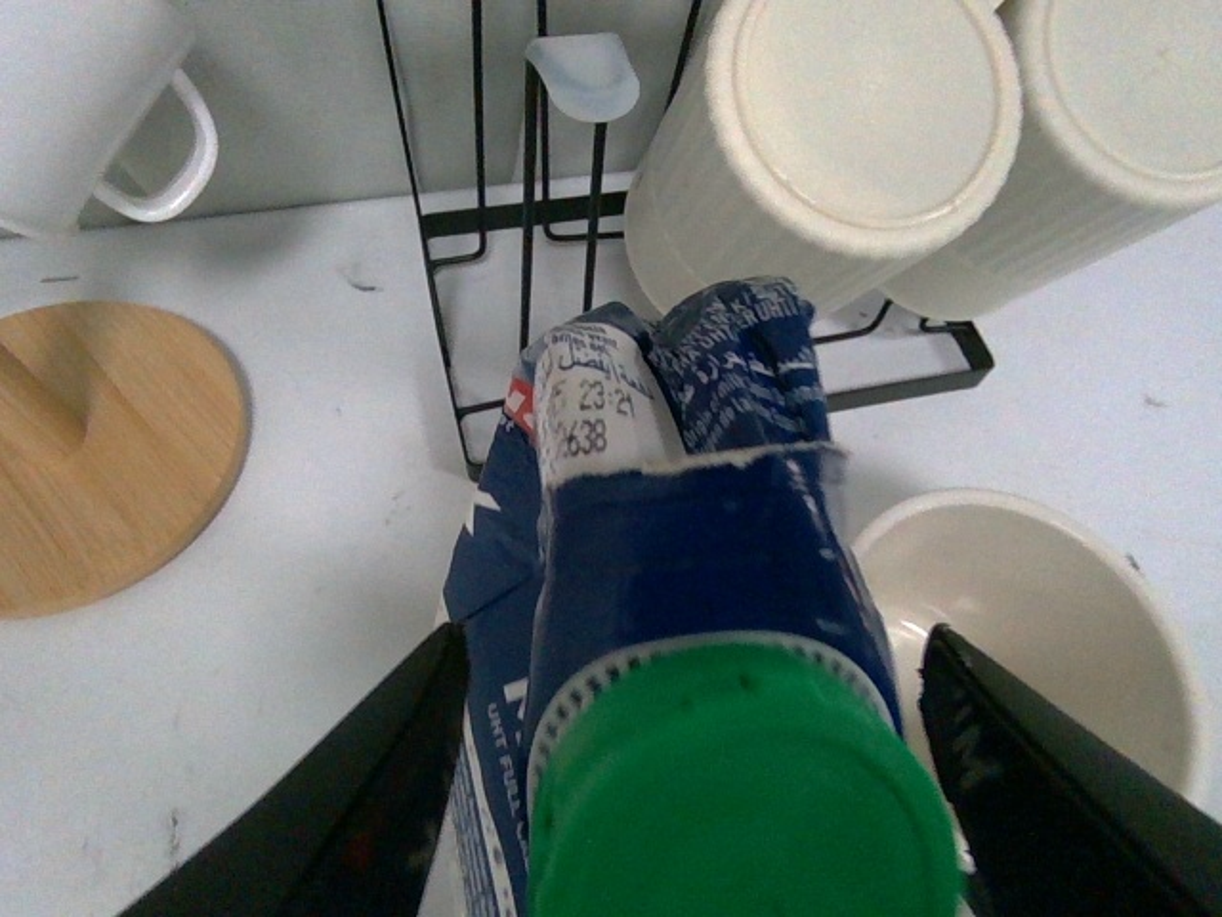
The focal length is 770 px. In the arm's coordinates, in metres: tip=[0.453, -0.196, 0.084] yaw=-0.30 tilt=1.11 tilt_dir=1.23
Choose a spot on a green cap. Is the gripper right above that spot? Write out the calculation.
Green cap: at (745, 791)
Spot straight below the gripper: (678, 630)
Offset right in the picture ≈ -0.003 m
Offset up in the picture ≈ -0.028 m
Picture right, in the arm's axes = (cos(yaw), sin(yaw)) = (cos(-0.30), sin(-0.30)) = (0.955, -0.296)
Picture up, in the arm's axes = (-sin(yaw), cos(yaw)) = (0.296, 0.955)
Move = offset right × picture right + offset up × picture up = -0.003 × (0.955, -0.296) + (-0.028) × (0.296, 0.955) = (-0.011, -0.026) m
Goal = tip + move = (0.453, -0.196) + (-0.011, -0.026) = (0.442, -0.222) m
Length of the move = √((-0.011)² + (-0.026)²) = 0.028 m
Lined up (within 0.02 m)? 0.028 ≥ 0.02, so no
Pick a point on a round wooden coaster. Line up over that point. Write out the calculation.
Round wooden coaster: at (96, 449)
Spot straight below the gripper: (678, 630)
Offset right in the picture ≈ -0.177 m
Offset up in the picture ≈ 0.113 m
Picture right, in the arm's axes = (cos(yaw), sin(yaw)) = (cos(-0.30), sin(-0.30)) = (0.955, -0.296)
Picture up, in the arm's axes = (-sin(yaw), cos(yaw)) = (0.296, 0.955)
Move = offset right × picture right + offset up × picture up = -0.177 × (0.955, -0.296) + 0.113 × (0.296, 0.955) = (-0.136, 0.160) m
Goal = tip + move = (0.453, -0.196) + (-0.136, 0.160) = (0.317, -0.036) m
Length of the move = √((-0.136)² + 0.160²) = 0.210 m
Already lined up (within 0.02 m)? 0.210 ≥ 0.02, so no
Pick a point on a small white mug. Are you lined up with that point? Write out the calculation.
Small white mug: at (86, 106)
Spot straight below the gripper: (678, 630)
Offset right in the picture ≈ -0.136 m
Offset up in the picture ≈ 0.135 m
Picture right, in the arm's axes = (cos(yaw), sin(yaw)) = (cos(-0.30), sin(-0.30)) = (0.955, -0.296)
Picture up, in the arm's axes = (-sin(yaw), cos(yaw)) = (0.296, 0.955)
Move = offset right × picture right + offset up × picture up = -0.136 × (0.955, -0.296) + 0.135 × (0.296, 0.955) = (-0.090, 0.169) m
Goal = tip + move = (0.453, -0.196) + (-0.090, 0.169) = (0.363, -0.027) m
Length of the move = √((-0.090)² + 0.169²) = 0.191 m
Lined up (within 0.02 m)? 0.191 ≥ 0.02, so no
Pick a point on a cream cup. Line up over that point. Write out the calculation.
Cream cup: at (1032, 612)
Spot straight below the gripper: (678, 630)
Offset right in the picture ≈ 0.129 m
Offset up in the picture ≈ 0.053 m
Picture right, in the arm's axes = (cos(yaw), sin(yaw)) = (cos(-0.30), sin(-0.30)) = (0.955, -0.296)
Picture up, in the arm's axes = (-sin(yaw), cos(yaw)) = (0.296, 0.955)
Move = offset right × picture right + offset up × picture up = 0.129 × (0.955, -0.296) + 0.053 × (0.296, 0.955) = (0.139, 0.012) m
Goal = tip + move = (0.453, -0.196) + (0.139, 0.012) = (0.592, -0.184) m
Length of the move = √(0.139² + 0.012²) = 0.140 m
Already lined up (within 0.02 m)? 0.140 ≥ 0.02, so no
